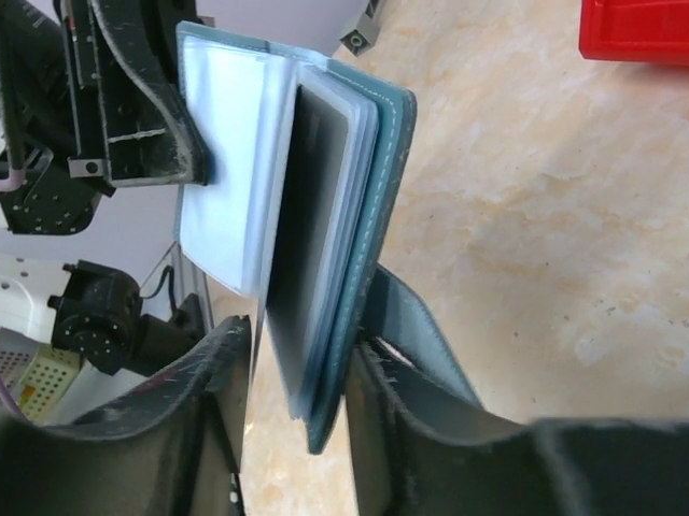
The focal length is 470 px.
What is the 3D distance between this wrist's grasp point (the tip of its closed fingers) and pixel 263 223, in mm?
45

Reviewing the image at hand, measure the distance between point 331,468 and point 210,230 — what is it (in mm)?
180

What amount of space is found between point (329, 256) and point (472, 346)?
0.569ft

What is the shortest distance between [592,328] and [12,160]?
35.7cm

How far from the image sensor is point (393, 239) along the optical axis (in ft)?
1.183

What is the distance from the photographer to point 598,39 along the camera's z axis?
257 mm

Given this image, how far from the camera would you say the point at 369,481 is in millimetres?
94

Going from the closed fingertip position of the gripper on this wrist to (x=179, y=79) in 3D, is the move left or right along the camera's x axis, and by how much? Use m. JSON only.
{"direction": "left", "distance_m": 0.062}

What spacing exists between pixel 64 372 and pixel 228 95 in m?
0.808

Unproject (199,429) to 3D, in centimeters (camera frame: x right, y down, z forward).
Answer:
(-2.5, 2.9, 7.7)

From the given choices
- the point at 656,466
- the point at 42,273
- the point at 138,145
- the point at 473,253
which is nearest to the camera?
the point at 656,466

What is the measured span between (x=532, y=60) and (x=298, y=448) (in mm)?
322

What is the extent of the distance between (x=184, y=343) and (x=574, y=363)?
388mm

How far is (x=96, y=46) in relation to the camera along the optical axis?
0.219 meters

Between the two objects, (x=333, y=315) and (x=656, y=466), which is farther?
(x=333, y=315)

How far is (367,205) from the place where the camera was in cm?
11.1

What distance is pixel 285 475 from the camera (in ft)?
1.054

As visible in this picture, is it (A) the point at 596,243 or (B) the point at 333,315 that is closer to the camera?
(B) the point at 333,315

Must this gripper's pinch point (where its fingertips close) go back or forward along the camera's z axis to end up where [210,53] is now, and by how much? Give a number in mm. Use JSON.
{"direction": "forward", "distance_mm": 30}

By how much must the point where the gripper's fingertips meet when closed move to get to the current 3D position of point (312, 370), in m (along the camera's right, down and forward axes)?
(0.008, 0.009, -0.022)

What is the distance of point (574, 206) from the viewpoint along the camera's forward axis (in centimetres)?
26.2

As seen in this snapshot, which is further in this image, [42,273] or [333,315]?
[42,273]

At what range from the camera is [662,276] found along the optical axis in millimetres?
214

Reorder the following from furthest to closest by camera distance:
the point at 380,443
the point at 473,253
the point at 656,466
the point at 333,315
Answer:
the point at 473,253 > the point at 333,315 > the point at 380,443 > the point at 656,466

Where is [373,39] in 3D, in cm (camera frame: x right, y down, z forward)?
(3.3, -26.2, 56.0)

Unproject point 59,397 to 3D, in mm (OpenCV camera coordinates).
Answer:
(-520, 255, 802)

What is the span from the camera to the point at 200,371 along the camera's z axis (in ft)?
0.307
